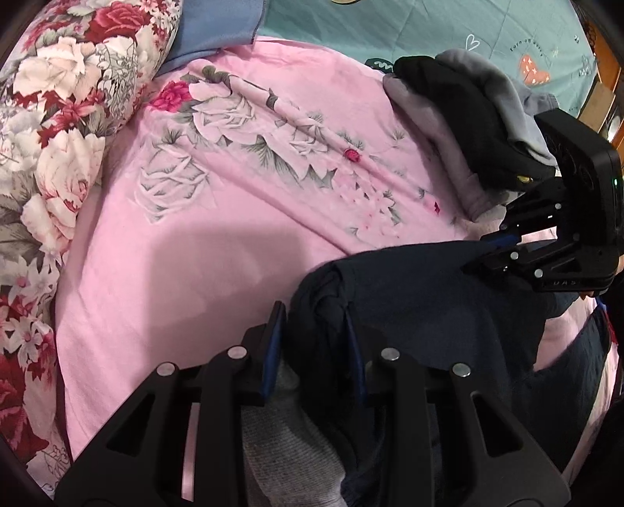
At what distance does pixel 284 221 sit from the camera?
152 millimetres

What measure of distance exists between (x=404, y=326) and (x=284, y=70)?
30.9 centimetres

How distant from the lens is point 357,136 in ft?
0.719

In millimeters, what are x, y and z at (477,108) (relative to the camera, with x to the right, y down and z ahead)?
(158, -134, 159)

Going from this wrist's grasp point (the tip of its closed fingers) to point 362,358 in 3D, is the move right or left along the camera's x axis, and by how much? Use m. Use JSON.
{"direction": "right", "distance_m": 0.019}

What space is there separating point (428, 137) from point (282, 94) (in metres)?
0.176

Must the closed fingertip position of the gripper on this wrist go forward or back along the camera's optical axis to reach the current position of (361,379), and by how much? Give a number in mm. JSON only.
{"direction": "back", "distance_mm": 58}

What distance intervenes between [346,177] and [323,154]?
29 mm

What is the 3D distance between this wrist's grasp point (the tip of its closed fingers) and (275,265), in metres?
0.033

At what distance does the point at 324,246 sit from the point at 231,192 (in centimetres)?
7.1

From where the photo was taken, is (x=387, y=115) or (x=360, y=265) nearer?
(x=360, y=265)

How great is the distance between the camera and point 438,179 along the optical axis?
225 millimetres

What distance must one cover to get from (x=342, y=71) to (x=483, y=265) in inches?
11.67

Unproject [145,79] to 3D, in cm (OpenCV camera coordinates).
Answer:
(-15.9, -16.1, 14.3)

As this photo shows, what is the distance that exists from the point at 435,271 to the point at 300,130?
0.535 ft

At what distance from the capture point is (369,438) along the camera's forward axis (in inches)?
3.52

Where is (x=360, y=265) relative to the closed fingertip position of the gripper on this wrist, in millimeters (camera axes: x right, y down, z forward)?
(29, -25, 10)

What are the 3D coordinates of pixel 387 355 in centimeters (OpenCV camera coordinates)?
(2.7, 3.9, 7.8)

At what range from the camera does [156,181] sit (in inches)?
5.43

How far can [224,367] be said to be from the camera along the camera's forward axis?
6.9 cm

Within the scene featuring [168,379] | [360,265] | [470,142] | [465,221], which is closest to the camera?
[168,379]

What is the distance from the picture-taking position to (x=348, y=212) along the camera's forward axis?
170mm

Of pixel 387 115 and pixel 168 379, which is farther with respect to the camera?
pixel 387 115

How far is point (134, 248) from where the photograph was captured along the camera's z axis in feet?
0.379

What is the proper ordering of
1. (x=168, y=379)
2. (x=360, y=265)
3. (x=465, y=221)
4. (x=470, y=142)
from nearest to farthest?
(x=168, y=379), (x=360, y=265), (x=470, y=142), (x=465, y=221)

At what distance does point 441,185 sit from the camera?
0.221 metres

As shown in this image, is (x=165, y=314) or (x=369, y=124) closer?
(x=165, y=314)
